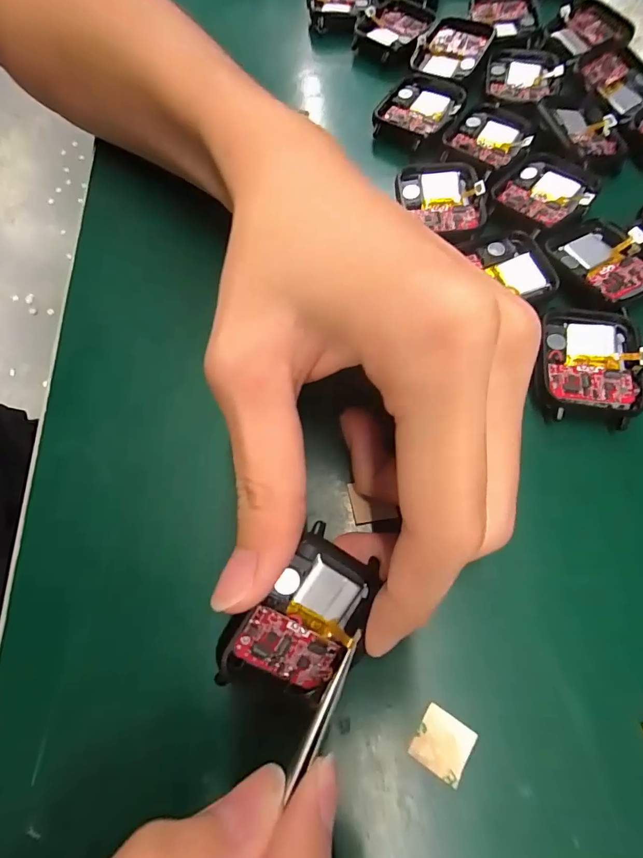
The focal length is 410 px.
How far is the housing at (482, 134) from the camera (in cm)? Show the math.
Opposite edges: (453, 123), (528, 149)
True size ≈ 3.9 cm
Size in pixels = sqrt((528 - 453)^2 + (149 - 123)^2) = 79 px
Depth = focal length * true size / size in pixels = 410 * 3.9 / 79 = 20.2 cm
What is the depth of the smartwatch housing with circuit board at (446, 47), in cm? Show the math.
Opposite edges: (418, 40), (485, 57)
True size ≈ 3.7 cm
Size in pixels = sqrt((485 - 418)^2 + (57 - 40)^2) = 69 px
Depth = focal length * true size / size in pixels = 410 * 3.7 / 69 = 22.0 cm
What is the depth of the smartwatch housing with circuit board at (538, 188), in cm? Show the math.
Opposite edges: (490, 193), (598, 193)
True size ≈ 4.8 cm
Size in pixels = 598 - 490 = 108 px
Depth = focal length * true size / size in pixels = 410 * 4.8 / 108 = 18.2 cm
